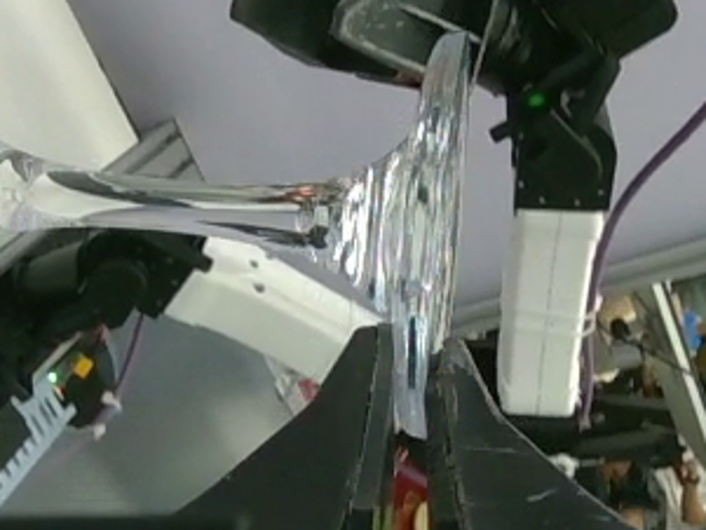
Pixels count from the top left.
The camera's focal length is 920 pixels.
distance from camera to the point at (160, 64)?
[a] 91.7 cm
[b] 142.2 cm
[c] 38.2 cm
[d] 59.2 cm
[a]
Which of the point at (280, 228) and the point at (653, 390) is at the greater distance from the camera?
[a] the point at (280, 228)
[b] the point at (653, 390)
[b]
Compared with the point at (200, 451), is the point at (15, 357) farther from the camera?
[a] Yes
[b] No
[b]
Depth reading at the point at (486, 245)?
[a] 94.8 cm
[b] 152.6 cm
[a]
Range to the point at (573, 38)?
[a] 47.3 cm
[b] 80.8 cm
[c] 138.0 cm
[a]
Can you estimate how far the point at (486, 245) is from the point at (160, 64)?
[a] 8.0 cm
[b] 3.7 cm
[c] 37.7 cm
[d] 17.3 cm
[c]
